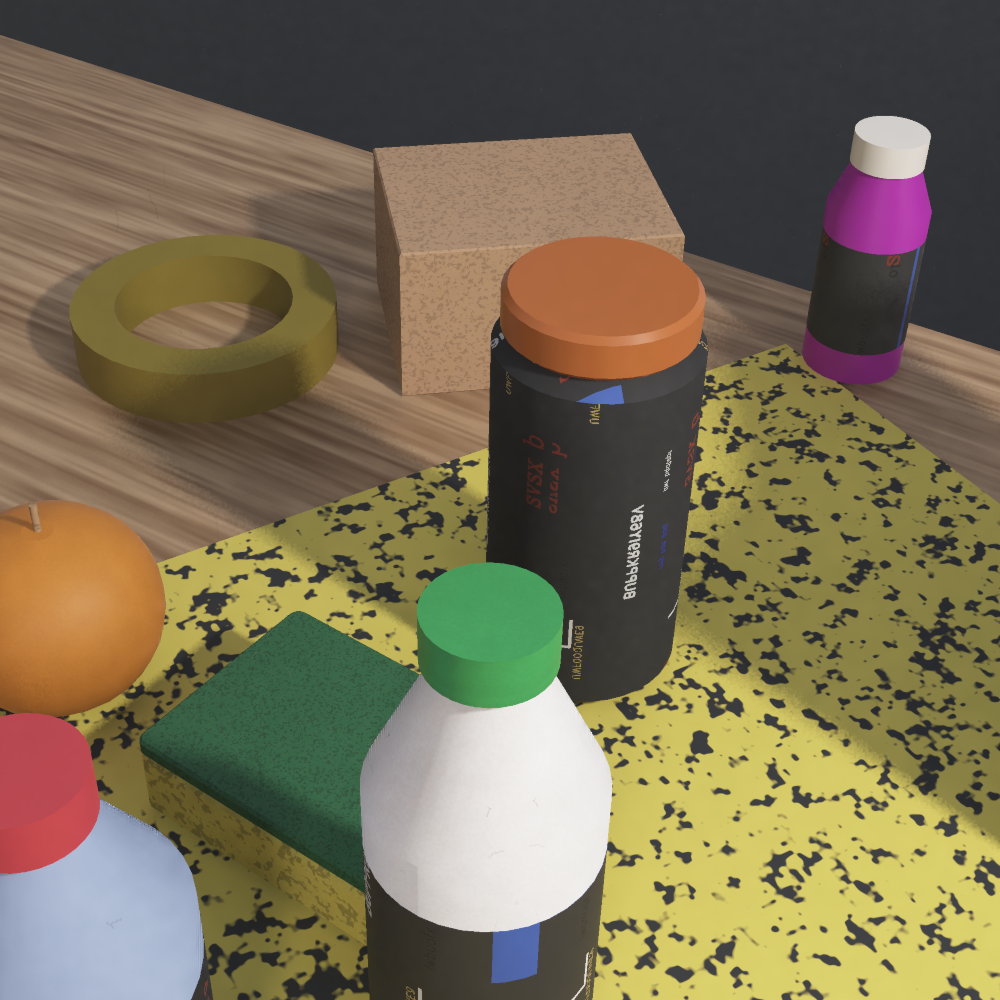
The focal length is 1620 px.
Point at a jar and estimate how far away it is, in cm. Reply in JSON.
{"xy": [598, 446], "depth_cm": 47.4}
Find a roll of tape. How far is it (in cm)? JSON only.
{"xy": [207, 372], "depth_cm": 65.6}
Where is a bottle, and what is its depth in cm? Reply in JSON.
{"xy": [870, 254], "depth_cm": 66.1}
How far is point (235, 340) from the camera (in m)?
0.719
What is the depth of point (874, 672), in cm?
56.2
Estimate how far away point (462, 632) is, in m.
0.326
